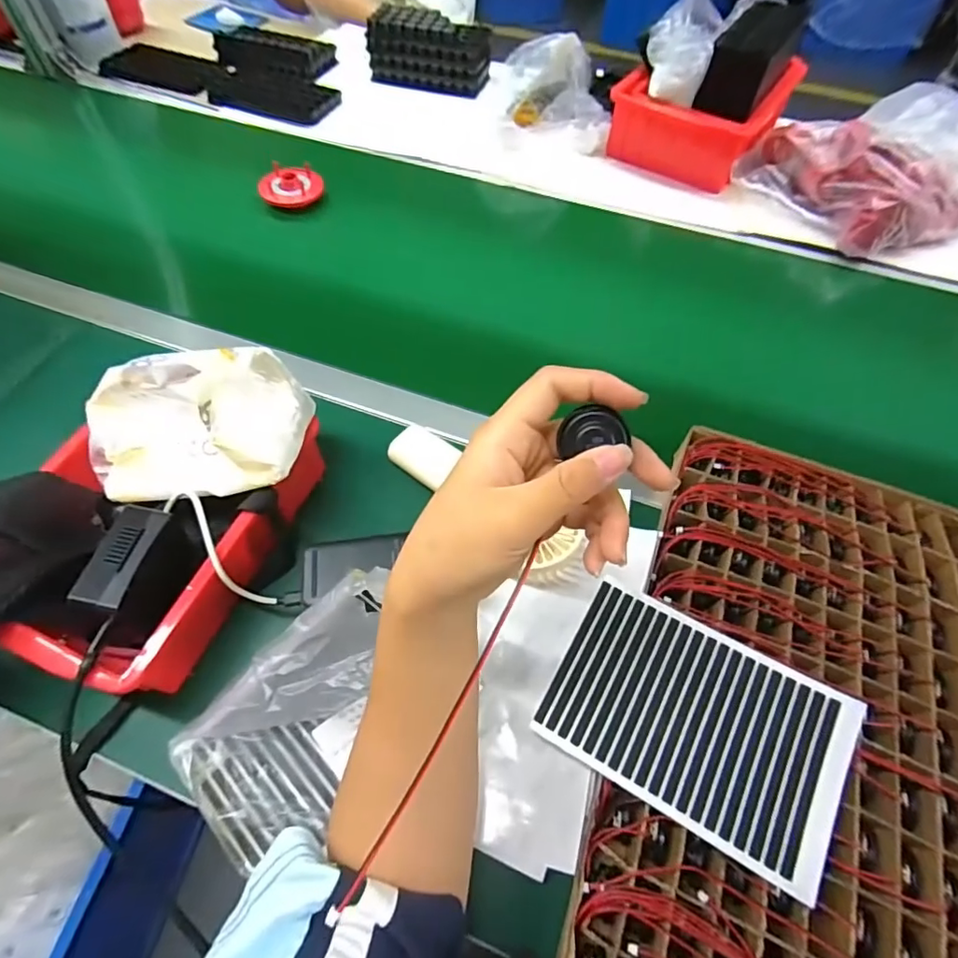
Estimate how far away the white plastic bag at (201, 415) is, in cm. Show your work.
Endpoints: (88, 430), (315, 413)
Physical span ≈ 17.5 cm
Span in the image = √((315 - 88)² + (430 - 413)²) = 228 px
Focal length ≈ 530 px
Depth = focal length × physical span / span in the image = 530 × 17.5 / 228 = 40.7 cm
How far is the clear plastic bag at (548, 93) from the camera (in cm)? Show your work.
Endpoints: (574, 32), (574, 151)
Physical span ≈ 17.2 cm
Span in the image = 151 - 32 = 119 px
Depth = focal length × physical span / span in the image = 530 × 17.2 / 119 = 76.6 cm
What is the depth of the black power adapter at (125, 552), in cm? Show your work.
Endpoints: (148, 507), (90, 606)
Physical span ≈ 7.6 cm
Span in the image = √((148 - 90)² + (606 - 507)²) = 115 px
Depth = focal length × physical span / span in the image = 530 × 7.6 / 115 = 35.0 cm
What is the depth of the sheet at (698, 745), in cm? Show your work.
Endpoints: (559, 663), (840, 807)
Physical span ≈ 21.0 cm
Span in the image = √((840 - 559)² + (807 - 663)²) = 316 px
Depth = focal length × physical span / span in the image = 530 × 21.0 / 316 = 35.2 cm
